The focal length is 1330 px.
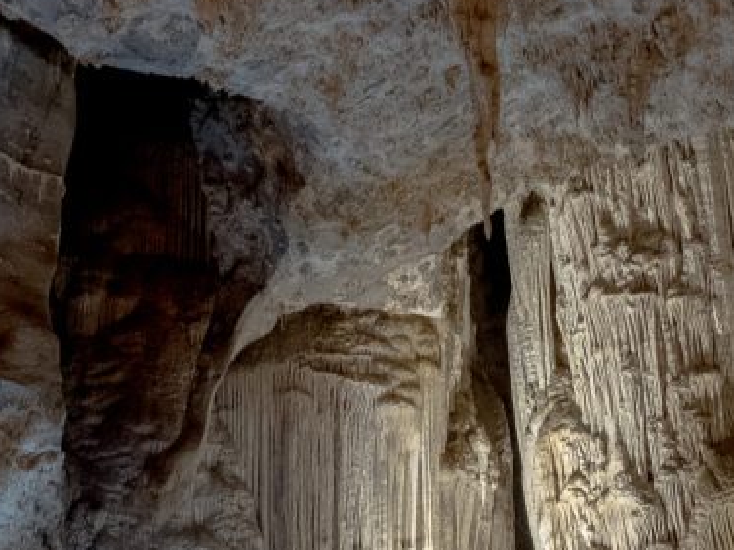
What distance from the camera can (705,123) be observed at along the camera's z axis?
11550mm

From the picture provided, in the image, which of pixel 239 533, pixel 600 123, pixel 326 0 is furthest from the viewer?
pixel 239 533

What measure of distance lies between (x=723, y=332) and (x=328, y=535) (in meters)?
4.57

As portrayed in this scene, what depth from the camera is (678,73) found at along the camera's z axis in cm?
1056

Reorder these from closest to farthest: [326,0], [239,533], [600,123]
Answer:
[326,0] < [600,123] < [239,533]

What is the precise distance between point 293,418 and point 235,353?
1890mm

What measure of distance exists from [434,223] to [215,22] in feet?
13.3

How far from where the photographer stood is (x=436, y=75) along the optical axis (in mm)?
9746

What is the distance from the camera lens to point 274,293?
1259 centimetres

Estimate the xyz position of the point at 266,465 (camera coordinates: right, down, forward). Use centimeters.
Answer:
(-106, 198, 1376)

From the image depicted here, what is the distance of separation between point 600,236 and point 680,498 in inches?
97.8

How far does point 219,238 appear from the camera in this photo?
1165 cm

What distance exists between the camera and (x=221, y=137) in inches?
448

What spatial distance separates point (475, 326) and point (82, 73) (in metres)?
5.70

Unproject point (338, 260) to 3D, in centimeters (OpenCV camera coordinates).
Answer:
(-28, -14, 1252)

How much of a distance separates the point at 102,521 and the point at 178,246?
254 cm

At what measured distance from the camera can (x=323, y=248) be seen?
40.0 feet

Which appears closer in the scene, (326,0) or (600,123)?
(326,0)

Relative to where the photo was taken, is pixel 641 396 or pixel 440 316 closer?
pixel 641 396

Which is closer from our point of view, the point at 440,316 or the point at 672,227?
the point at 672,227

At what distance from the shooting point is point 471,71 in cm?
855

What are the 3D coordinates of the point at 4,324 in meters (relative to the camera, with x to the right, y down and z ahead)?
(-2.58, 0.36, 9.24)

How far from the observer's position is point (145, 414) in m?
11.4
